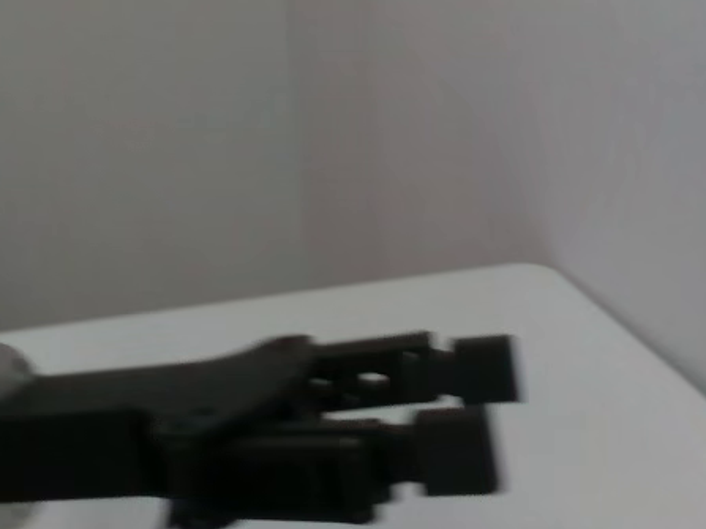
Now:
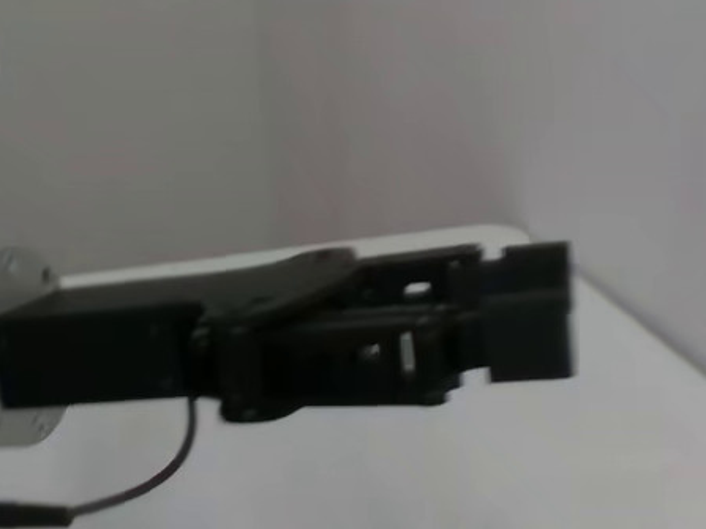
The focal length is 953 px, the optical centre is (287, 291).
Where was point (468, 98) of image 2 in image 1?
[514, 137]
